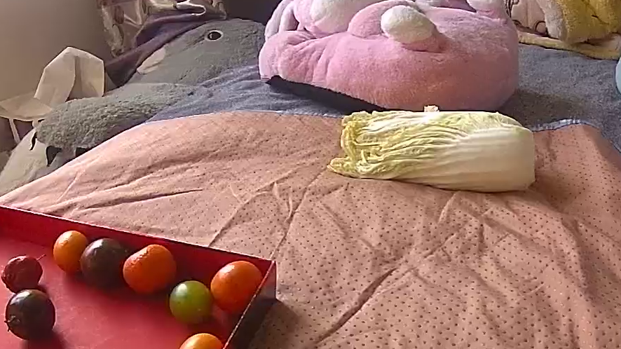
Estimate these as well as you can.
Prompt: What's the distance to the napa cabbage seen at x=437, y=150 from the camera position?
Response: It's 49.1 cm away.

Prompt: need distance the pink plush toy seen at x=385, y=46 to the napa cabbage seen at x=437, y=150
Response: Roughly 18.7 cm in a straight line.

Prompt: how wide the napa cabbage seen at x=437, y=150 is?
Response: Probably around 7.5 cm.

